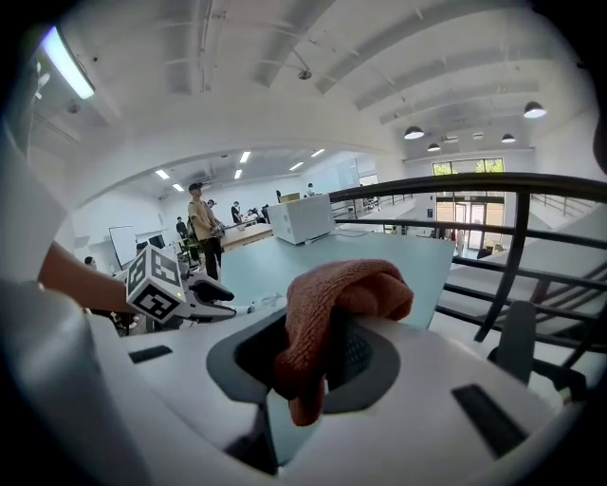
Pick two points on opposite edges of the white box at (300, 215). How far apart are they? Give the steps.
Physical size ≈ 22.6 cm
Edges: (297, 200), (306, 239)
Size in pixels = √((306 - 297)² + (239 - 200)²) = 40 px
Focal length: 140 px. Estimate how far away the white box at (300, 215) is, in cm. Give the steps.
Distance = focal length × physical size / size in pixels = 140 × 22.6 / 40 = 79.1 cm
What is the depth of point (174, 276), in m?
0.166
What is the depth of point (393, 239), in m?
0.611
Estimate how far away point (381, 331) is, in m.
0.062
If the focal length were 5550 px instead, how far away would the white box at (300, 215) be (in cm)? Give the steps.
Distance = focal length × physical size / size in pixels = 5550 × 22.6 / 40 = 3135.8 cm
